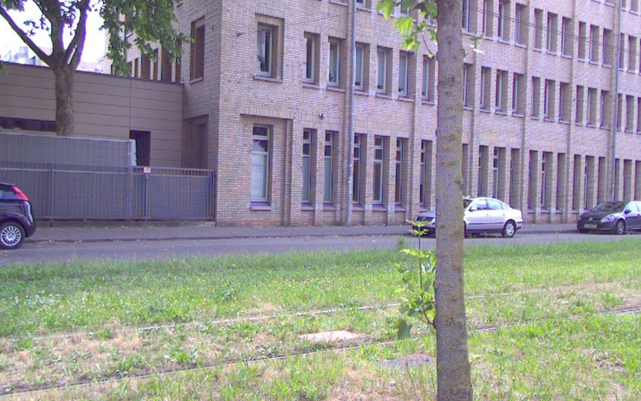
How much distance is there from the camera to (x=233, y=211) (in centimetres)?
2140

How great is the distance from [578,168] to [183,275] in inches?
1177

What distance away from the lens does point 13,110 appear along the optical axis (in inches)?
778

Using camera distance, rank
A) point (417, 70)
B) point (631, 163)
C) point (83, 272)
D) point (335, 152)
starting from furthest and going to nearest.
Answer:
point (631, 163) → point (417, 70) → point (335, 152) → point (83, 272)

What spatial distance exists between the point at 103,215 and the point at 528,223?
1828cm

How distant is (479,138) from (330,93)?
8987 millimetres

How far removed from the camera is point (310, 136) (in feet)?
78.0

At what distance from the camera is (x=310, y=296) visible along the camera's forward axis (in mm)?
7676

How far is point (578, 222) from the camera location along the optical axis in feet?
92.4

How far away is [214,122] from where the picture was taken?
68.9 ft

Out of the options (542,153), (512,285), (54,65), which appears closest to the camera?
(512,285)

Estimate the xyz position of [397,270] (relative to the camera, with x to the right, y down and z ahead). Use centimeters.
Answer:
(42, 38, 348)

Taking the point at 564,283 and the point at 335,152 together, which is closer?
the point at 564,283

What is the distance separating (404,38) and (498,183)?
28.3 meters

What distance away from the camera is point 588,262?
1256cm

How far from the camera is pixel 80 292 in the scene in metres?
7.06

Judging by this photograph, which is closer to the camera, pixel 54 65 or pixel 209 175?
pixel 54 65

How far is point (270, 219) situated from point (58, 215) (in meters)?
7.71

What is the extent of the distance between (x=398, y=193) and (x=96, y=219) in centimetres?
1318

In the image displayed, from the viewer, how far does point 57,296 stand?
6.71m

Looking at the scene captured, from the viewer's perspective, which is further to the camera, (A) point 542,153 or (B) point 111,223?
(A) point 542,153

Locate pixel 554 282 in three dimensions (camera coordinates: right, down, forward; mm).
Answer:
(3613, 1227, 9830)

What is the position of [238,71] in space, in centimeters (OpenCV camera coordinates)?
(-293, -440, 2132)
